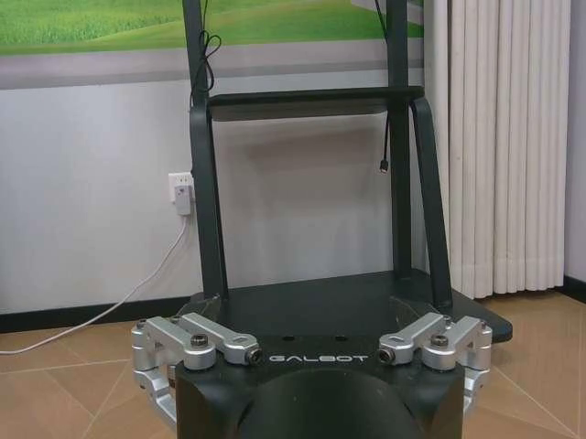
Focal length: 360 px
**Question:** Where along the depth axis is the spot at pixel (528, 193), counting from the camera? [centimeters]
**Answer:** 99.2 centimeters

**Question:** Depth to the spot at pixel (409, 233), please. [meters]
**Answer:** 1.015 meters

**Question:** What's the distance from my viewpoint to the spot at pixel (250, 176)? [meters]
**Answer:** 1.062 meters

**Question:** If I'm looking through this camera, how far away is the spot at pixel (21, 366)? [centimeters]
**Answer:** 87.5 centimeters

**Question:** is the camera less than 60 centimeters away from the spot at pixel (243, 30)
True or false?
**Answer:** false

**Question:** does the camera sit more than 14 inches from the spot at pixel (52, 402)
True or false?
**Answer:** true

